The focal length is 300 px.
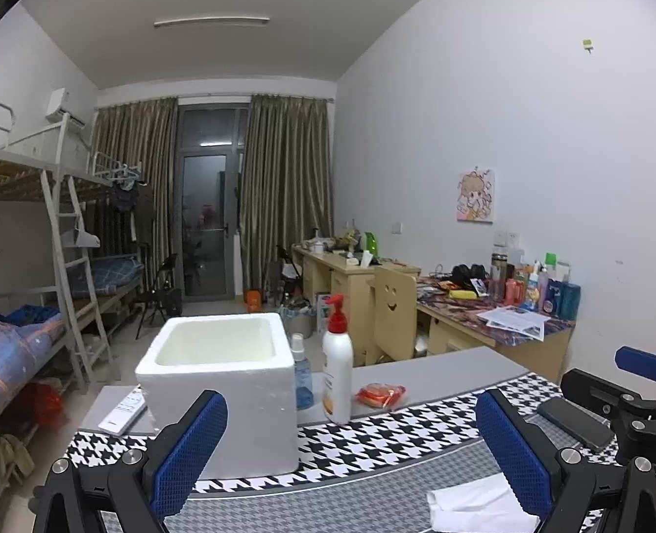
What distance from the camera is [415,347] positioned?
119.9 cm

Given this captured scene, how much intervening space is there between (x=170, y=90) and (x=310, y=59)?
72.95 inches

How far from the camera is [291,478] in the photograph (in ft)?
0.992

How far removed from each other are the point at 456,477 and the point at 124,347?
285.4cm

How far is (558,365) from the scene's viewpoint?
3.142 feet

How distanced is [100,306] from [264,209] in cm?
228.0

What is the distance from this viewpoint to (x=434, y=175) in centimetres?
192.8

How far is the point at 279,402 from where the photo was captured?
0.290 meters

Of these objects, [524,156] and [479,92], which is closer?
[524,156]

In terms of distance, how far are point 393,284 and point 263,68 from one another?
139.48 inches

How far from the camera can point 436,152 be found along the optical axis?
1876 mm

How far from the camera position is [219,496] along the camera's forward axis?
0.853 ft

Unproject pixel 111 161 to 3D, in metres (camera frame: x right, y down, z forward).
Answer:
(-2.686, -1.387, 2.885)

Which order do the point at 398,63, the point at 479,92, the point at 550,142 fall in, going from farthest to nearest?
1. the point at 398,63
2. the point at 479,92
3. the point at 550,142

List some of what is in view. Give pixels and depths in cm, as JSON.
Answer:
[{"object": "empty white foam box", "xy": [221, 370], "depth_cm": 27.2}, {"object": "remote", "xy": [121, 411], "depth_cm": 36.5}, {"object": "black phone", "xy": [574, 421], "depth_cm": 33.2}, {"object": "white cloth", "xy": [476, 507], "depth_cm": 20.5}]

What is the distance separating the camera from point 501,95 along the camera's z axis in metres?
1.267

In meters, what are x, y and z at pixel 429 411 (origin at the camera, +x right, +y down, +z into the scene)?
(0.170, 0.241, 0.444)

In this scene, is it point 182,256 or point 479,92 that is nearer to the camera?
point 479,92
